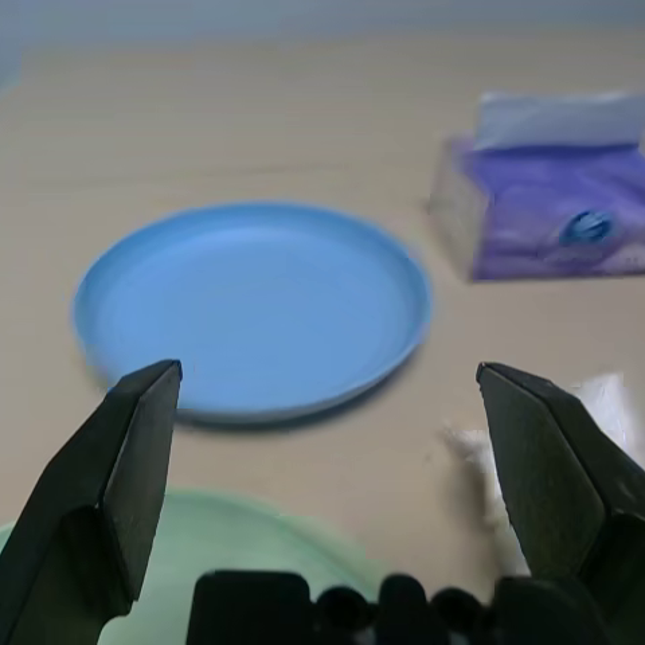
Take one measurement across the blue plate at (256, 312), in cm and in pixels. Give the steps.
True size ≈ 18.2 cm
Edge pixels: (74, 312), (429, 312)
Apparent size = 429 − 74 = 355 px
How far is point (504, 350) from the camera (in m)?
0.279
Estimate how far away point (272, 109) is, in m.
0.616
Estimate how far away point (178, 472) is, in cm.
22.2
